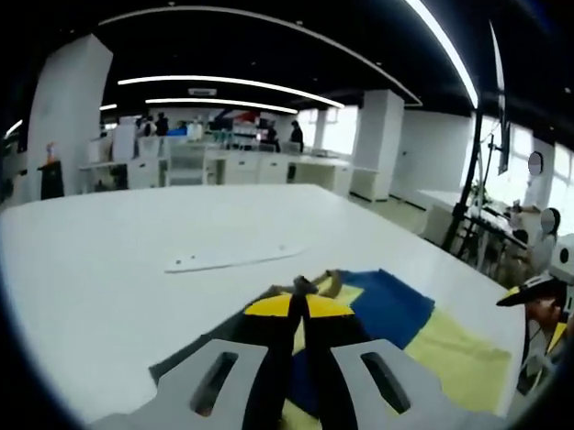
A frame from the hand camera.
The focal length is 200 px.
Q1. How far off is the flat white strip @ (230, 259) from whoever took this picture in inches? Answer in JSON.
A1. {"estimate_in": 14.8}

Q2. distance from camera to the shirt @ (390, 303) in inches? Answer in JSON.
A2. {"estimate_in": 11.0}

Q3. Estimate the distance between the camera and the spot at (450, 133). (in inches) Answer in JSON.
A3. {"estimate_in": 117.8}

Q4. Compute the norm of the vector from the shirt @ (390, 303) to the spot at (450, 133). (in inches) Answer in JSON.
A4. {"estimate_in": 193.1}

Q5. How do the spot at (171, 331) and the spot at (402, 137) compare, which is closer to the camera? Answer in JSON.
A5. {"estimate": "spot at (171, 331)"}

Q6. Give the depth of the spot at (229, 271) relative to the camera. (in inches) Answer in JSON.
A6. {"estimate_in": 13.3}

